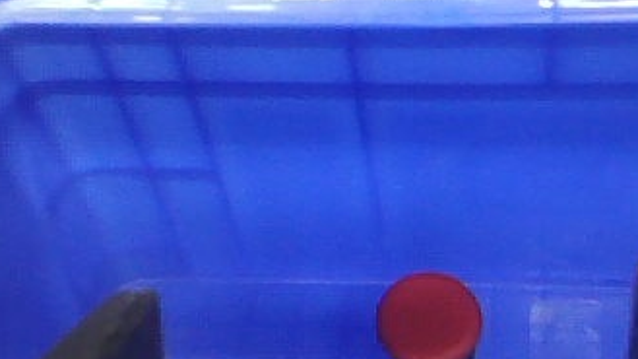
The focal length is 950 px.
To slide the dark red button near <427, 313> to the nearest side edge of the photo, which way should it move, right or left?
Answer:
right
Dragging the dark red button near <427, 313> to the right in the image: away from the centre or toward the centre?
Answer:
away from the centre
